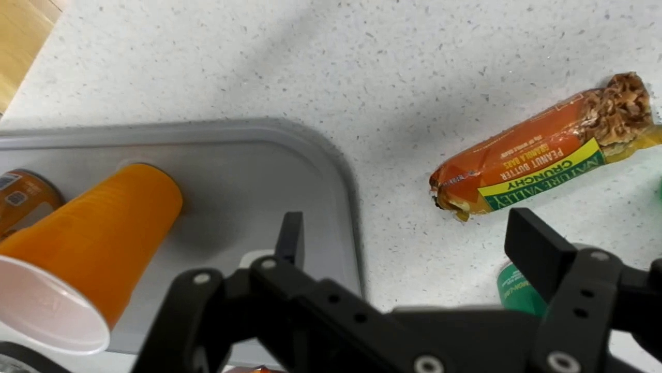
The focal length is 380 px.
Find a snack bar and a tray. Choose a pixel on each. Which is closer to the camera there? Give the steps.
Snack bar: at (532, 150), depth ≈ 21.3 cm
Tray: at (289, 175), depth ≈ 28.3 cm
Depths: 21.3 < 28.3
Answer: snack bar
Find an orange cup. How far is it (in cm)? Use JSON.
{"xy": [103, 227], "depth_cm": 23.9}
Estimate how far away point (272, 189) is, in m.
0.295
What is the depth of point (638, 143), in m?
0.206
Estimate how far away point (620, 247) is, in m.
0.271
